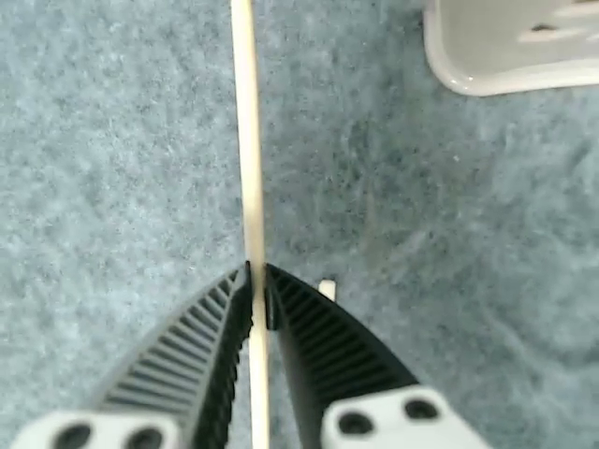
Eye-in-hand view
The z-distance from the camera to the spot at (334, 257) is 6 inches.
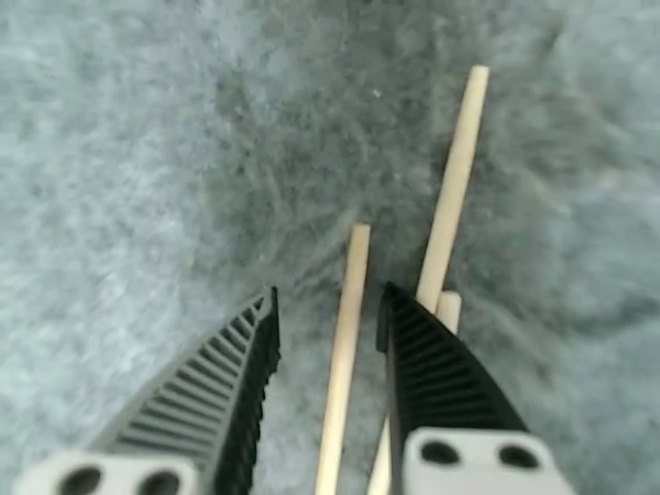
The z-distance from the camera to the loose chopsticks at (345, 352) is 5 inches.
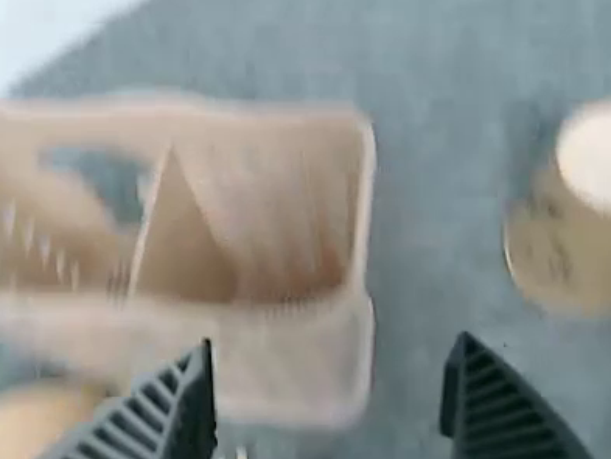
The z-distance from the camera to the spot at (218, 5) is 18 inches.
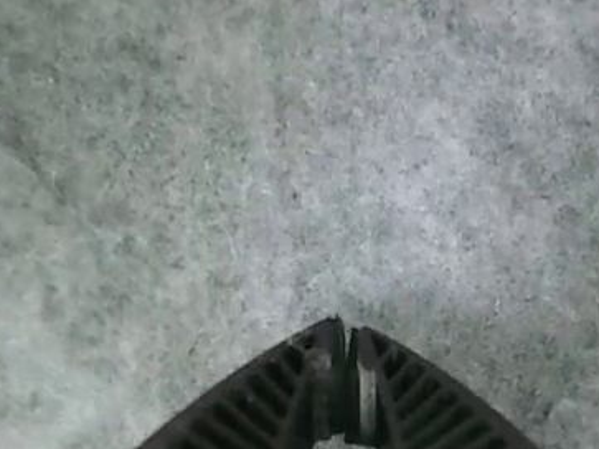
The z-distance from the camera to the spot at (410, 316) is 6 inches.
